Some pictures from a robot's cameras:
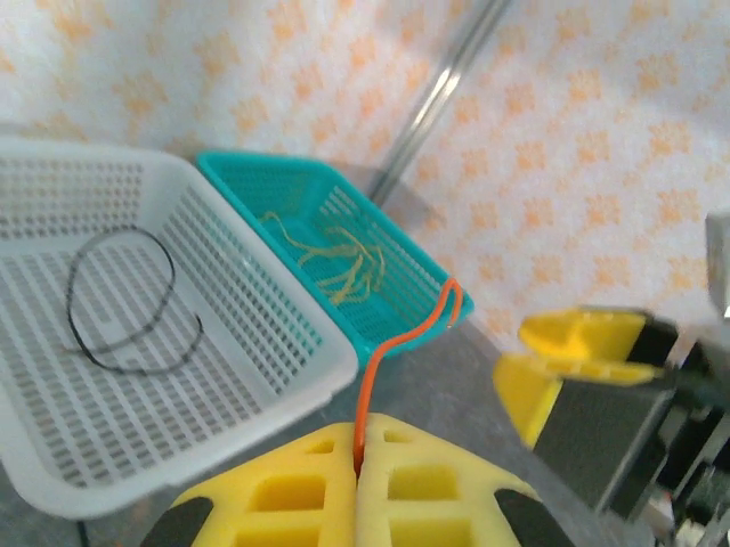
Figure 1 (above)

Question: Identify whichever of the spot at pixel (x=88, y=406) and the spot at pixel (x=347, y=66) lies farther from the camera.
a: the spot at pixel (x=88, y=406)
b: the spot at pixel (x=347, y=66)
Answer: b

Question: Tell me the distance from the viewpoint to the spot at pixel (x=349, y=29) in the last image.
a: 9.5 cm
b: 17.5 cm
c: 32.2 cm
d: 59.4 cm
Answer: d

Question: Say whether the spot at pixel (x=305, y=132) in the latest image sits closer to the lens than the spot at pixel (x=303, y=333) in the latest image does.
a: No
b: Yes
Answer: a

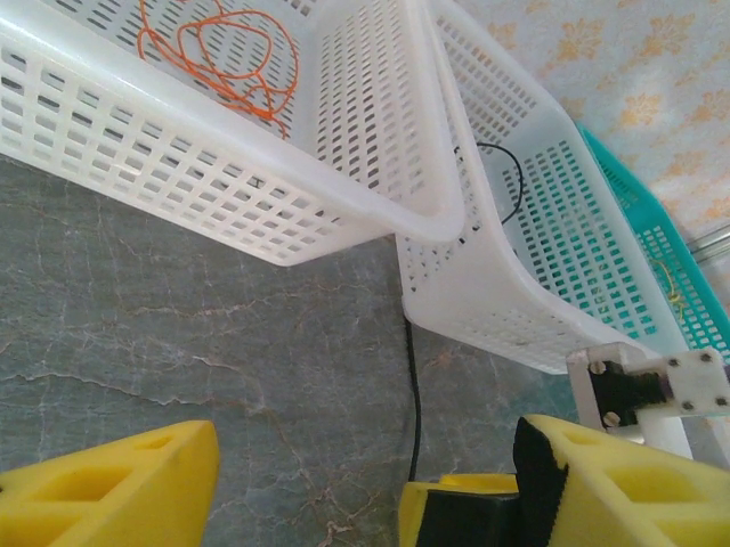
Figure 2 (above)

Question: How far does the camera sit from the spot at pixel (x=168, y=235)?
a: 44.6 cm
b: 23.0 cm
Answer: b

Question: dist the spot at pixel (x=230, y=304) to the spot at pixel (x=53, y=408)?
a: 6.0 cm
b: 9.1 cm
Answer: b

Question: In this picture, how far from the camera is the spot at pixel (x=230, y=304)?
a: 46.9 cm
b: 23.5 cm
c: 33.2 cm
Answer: b

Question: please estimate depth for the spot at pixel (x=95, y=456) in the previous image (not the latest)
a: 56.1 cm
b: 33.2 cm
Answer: b

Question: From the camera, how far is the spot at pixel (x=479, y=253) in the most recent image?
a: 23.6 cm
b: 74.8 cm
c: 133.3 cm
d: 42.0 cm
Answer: a

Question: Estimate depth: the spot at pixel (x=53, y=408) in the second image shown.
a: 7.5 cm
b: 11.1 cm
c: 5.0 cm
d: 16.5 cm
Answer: d

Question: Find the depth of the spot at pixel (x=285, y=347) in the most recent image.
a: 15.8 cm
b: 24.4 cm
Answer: b

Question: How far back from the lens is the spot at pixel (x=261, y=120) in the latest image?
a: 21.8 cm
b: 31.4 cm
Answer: b

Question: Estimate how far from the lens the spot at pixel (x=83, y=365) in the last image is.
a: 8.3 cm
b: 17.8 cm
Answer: b

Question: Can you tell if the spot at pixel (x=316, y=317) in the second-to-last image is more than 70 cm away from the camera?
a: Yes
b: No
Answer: b

